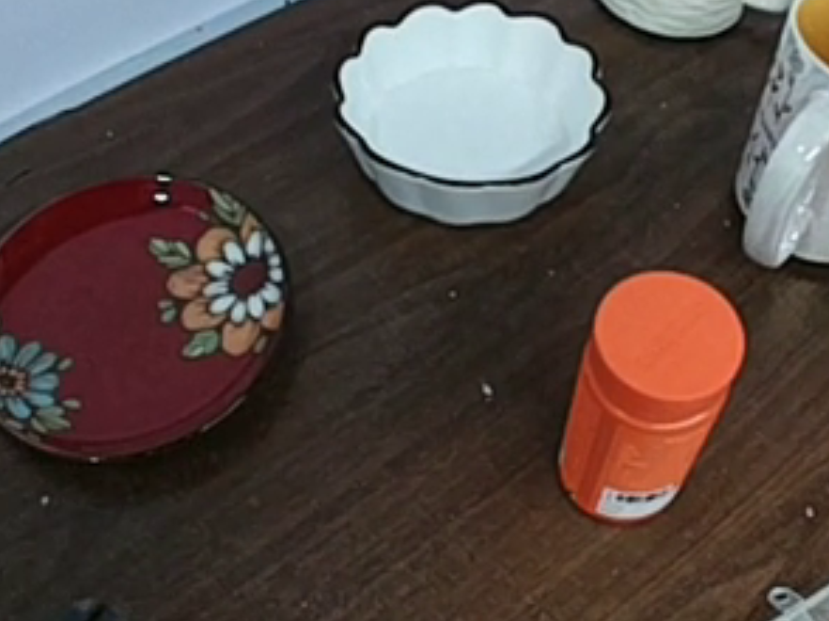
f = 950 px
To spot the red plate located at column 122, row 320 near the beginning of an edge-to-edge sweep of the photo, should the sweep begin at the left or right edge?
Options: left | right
left
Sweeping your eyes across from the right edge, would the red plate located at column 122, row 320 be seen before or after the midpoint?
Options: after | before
after
